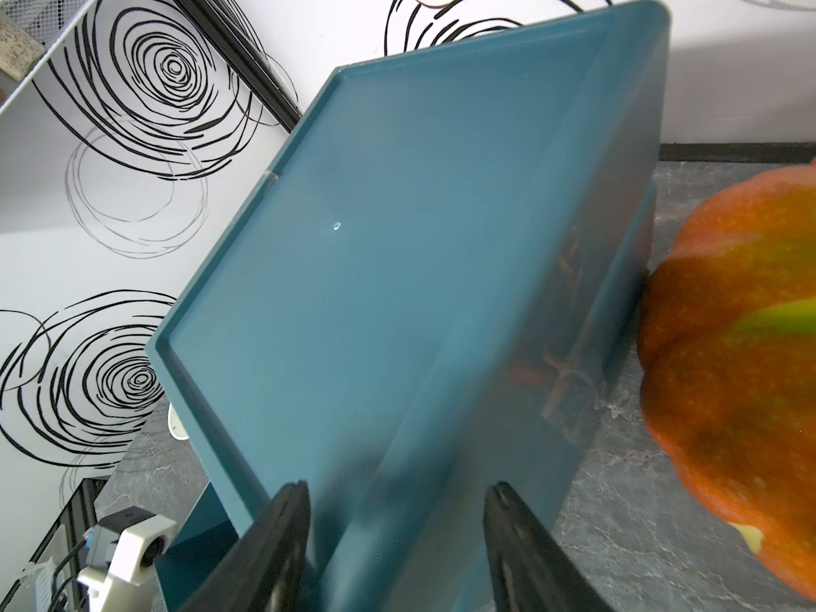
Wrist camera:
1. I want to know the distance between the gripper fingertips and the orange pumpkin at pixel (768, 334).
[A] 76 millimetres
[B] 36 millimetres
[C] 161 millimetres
C
